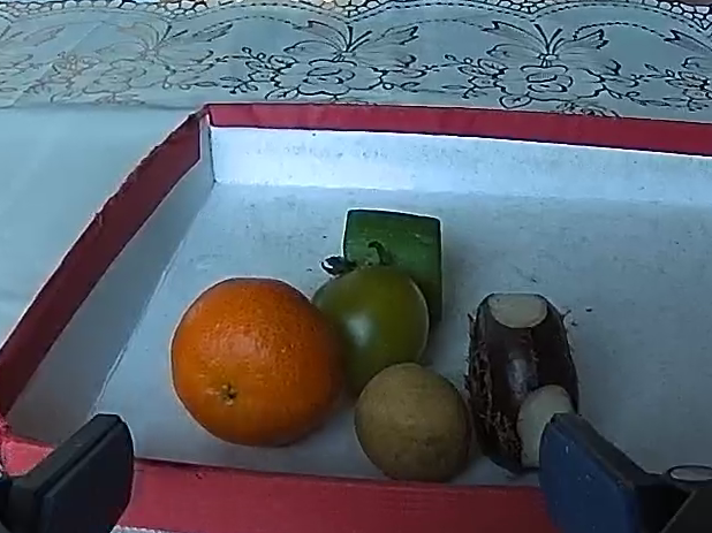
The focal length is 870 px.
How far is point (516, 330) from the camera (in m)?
0.199
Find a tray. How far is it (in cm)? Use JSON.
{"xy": [334, 511], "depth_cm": 17.7}
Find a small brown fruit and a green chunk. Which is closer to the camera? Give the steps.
Small brown fruit: at (411, 421), depth ≈ 19.8 cm
Green chunk: at (396, 250), depth ≈ 25.1 cm
Compare the depths: 19.8 < 25.1
Answer: small brown fruit
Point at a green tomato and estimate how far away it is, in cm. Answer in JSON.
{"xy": [371, 327], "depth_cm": 22.4}
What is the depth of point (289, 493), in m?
0.174
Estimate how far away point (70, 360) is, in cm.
23.1
